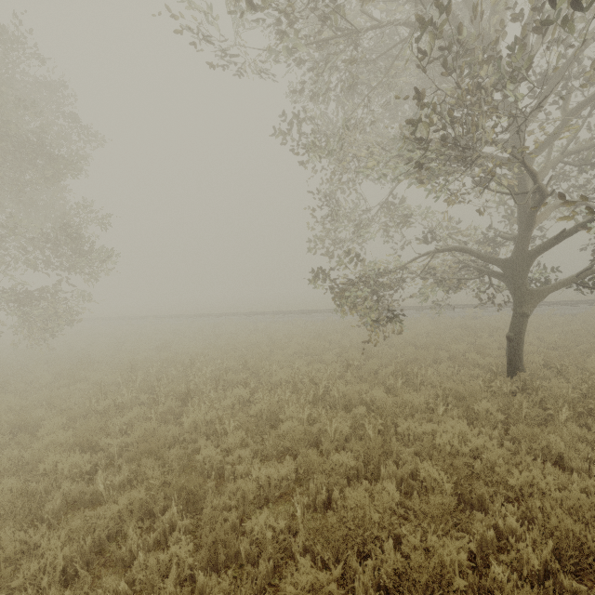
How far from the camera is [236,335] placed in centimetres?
1808

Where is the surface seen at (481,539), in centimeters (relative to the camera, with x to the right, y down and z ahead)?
(234, 308, 379)

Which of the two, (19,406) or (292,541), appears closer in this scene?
(292,541)

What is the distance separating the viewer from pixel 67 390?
10117 millimetres

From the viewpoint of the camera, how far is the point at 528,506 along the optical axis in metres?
4.28

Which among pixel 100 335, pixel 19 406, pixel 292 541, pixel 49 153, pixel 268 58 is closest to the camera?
pixel 292 541

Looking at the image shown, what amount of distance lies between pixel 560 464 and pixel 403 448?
273 cm

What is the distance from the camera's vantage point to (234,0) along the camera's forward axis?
6.30 metres

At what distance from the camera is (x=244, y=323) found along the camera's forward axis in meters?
22.8

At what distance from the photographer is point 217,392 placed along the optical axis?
843cm

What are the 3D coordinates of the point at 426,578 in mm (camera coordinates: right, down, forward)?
(1353, 2954, 3125)

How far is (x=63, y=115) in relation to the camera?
1300 cm

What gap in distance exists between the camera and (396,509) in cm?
422

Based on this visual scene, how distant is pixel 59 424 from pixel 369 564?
24.8 ft

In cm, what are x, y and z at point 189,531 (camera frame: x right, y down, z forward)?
(-158, 340, 433)

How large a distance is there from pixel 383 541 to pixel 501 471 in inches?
83.1

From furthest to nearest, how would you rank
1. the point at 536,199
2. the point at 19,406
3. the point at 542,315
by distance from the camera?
1. the point at 542,315
2. the point at 19,406
3. the point at 536,199

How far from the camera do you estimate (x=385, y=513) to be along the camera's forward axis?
390cm

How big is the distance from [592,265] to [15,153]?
59.8ft

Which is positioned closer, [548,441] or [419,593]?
[419,593]

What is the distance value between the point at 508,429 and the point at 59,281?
18.8m

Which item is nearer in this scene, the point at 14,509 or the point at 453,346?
the point at 14,509

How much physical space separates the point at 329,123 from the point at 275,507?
12693 mm
